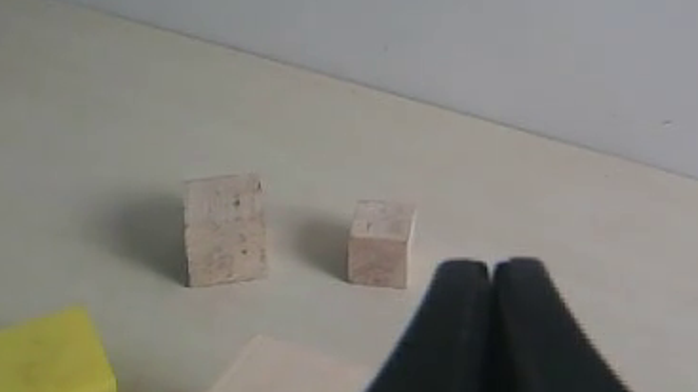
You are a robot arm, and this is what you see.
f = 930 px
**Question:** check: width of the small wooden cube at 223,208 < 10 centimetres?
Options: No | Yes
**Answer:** Yes

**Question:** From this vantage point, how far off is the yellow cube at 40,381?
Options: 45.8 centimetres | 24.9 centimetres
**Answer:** 45.8 centimetres

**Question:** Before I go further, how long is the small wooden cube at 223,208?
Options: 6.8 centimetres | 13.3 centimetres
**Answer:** 6.8 centimetres

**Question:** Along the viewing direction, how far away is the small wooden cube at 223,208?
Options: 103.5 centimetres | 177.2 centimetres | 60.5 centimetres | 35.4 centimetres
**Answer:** 60.5 centimetres

